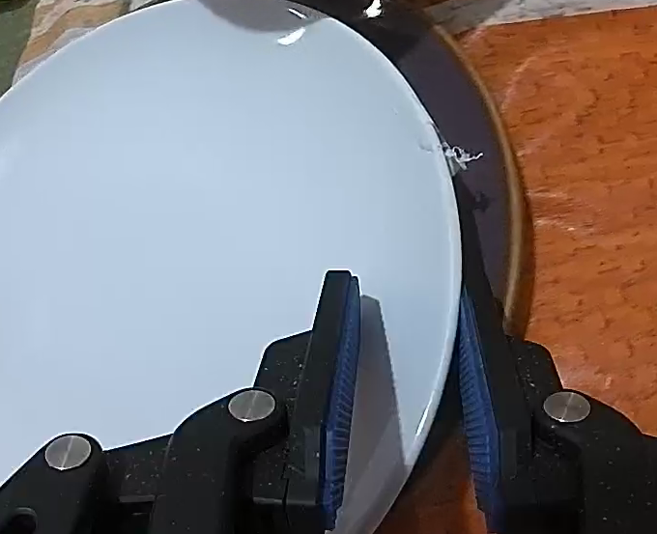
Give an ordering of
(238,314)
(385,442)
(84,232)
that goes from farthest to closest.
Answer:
1. (84,232)
2. (238,314)
3. (385,442)

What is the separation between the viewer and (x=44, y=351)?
0.16m

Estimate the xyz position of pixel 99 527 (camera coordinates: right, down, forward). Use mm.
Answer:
(-31, 36, 70)

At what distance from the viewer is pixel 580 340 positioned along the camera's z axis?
131 millimetres

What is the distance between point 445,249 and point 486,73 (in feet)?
0.23

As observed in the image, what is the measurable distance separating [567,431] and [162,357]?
0.10 metres

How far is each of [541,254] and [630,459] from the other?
81 mm

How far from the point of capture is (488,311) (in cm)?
10.3

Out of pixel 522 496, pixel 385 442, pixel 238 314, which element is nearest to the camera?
pixel 522 496

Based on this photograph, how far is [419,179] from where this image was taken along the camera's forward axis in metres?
0.12

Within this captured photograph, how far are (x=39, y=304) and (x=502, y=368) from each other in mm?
141

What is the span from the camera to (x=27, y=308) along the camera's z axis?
6.73 inches

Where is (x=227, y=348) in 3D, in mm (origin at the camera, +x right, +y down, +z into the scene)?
(-24, 20, 142)

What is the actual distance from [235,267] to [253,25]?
0.223 ft

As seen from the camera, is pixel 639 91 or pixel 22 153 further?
pixel 22 153

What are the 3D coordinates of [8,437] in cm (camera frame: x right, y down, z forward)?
(-9.5, 5.4, 15.5)

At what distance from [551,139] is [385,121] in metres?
0.05

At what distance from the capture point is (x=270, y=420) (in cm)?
8.0

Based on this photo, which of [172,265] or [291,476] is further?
[172,265]

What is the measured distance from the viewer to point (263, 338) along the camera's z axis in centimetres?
13.8

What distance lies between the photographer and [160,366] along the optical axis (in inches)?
5.81

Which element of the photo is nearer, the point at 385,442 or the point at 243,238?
the point at 385,442

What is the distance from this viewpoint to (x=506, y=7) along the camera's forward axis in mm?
157
